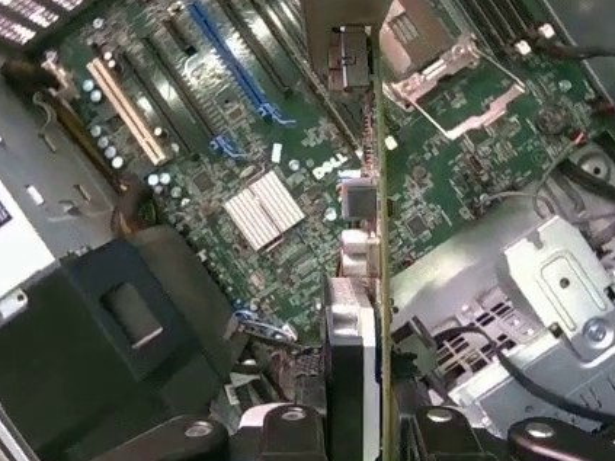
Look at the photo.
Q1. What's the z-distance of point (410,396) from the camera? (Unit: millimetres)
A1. about 127 mm

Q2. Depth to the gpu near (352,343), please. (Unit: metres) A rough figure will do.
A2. about 0.13 m

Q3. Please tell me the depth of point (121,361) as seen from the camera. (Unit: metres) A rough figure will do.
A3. about 0.28 m

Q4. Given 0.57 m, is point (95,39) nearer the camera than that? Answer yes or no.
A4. yes

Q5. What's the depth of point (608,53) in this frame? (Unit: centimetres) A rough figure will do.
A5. about 34 cm

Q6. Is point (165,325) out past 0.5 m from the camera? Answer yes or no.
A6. no

